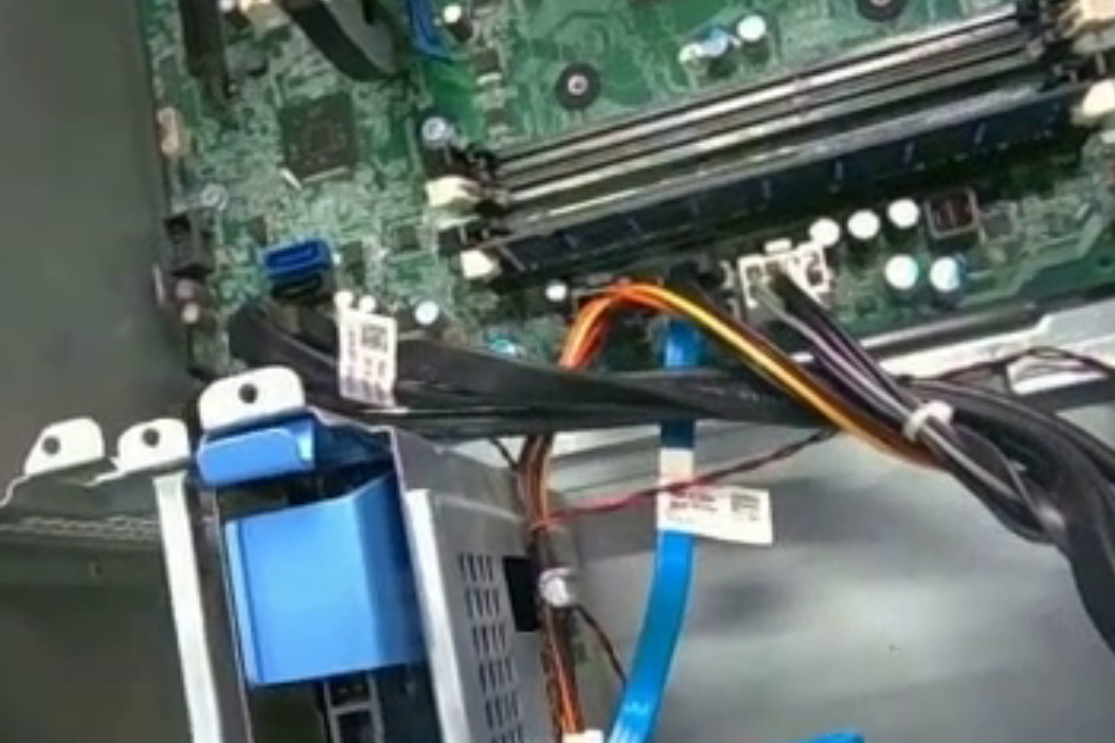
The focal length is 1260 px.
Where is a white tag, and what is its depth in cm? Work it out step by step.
Pixel: (735, 515)
Edge pixels: (659, 515), (770, 515)
Apparent size = 770 − 659 = 111 px
Physical size ≈ 2.5 cm
Distance from the camera = focal length × physical size ÷ apparent size = 1260 × 2.5 ÷ 111 = 28.4 cm
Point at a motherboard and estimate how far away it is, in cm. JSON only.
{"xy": [509, 39], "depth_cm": 33.2}
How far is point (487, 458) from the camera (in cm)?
29.1
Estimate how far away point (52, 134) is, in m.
0.301
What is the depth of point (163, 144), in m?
0.359
